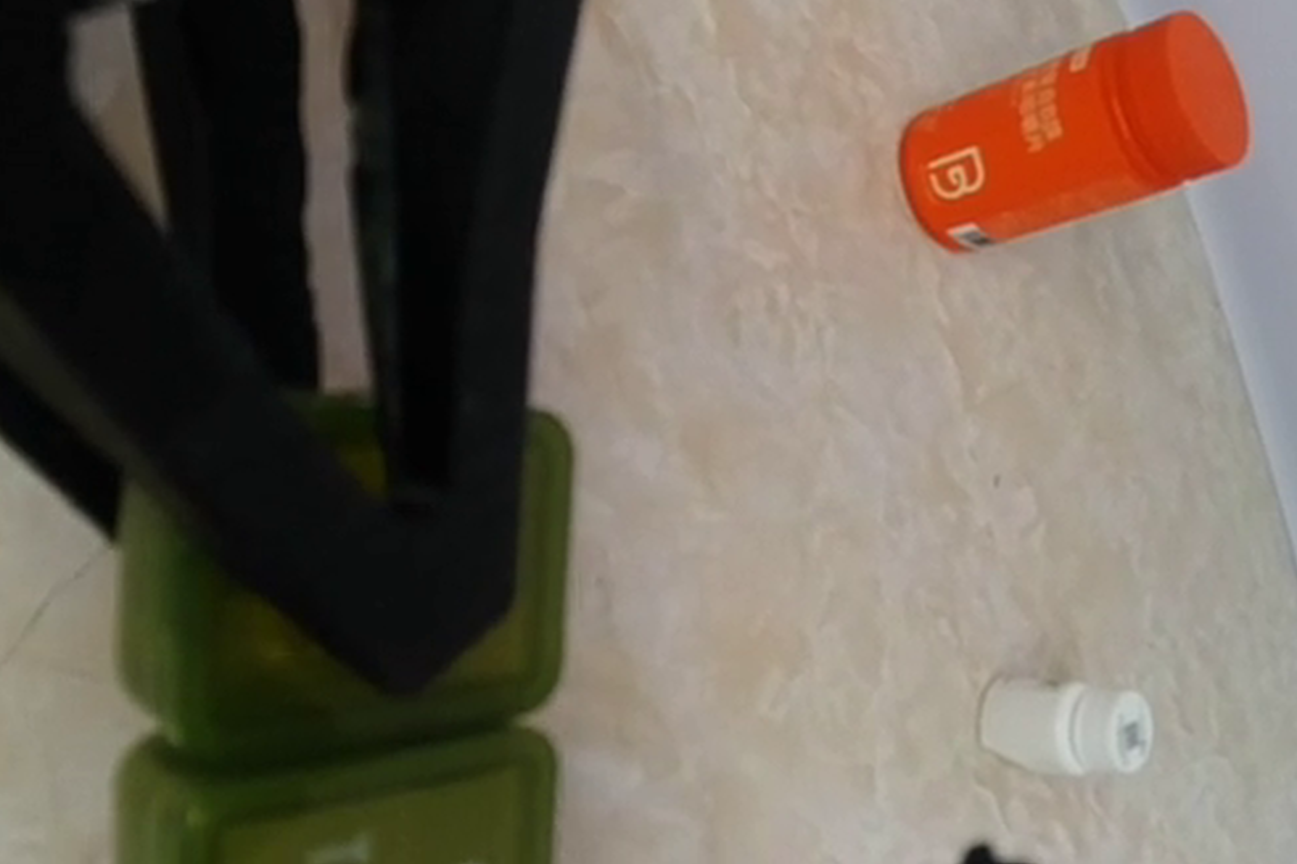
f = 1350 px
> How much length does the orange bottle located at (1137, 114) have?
11.6 cm
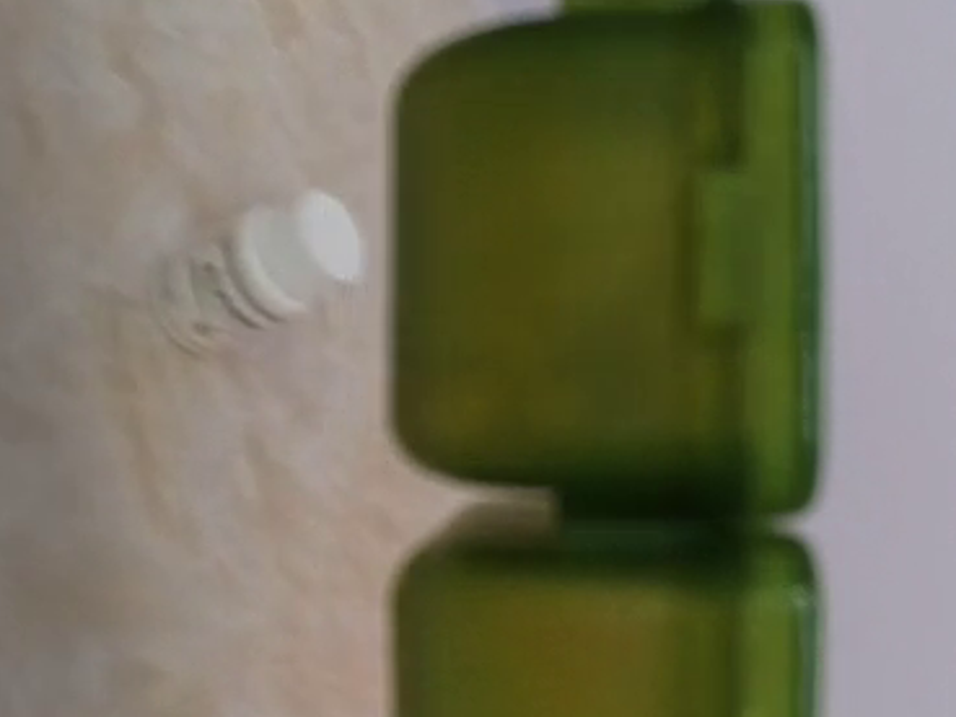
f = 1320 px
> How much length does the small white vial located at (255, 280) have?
6.6 cm
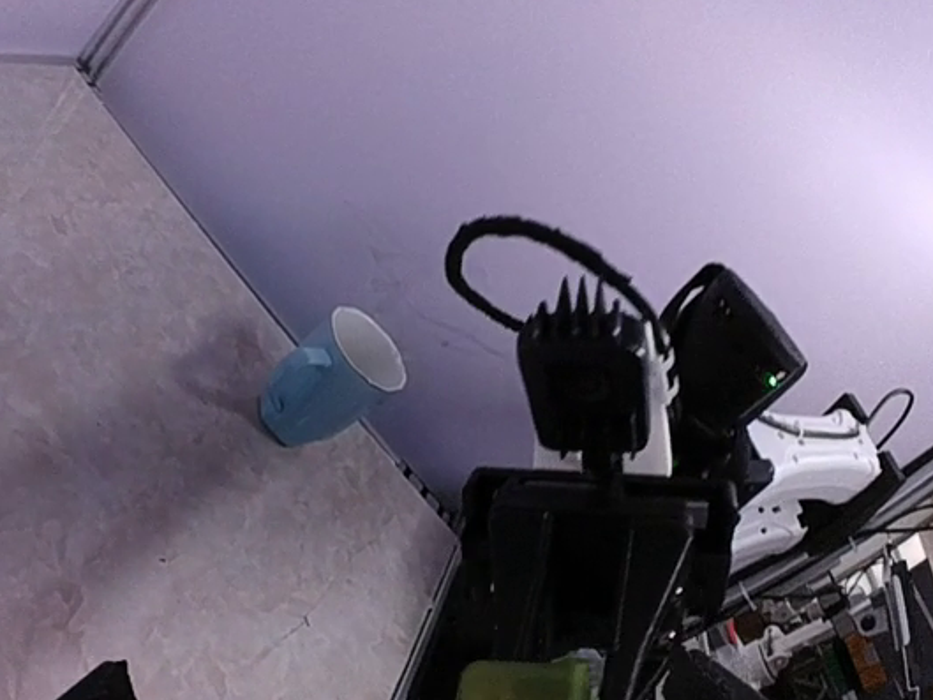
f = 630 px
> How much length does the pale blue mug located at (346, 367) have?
12.8 cm
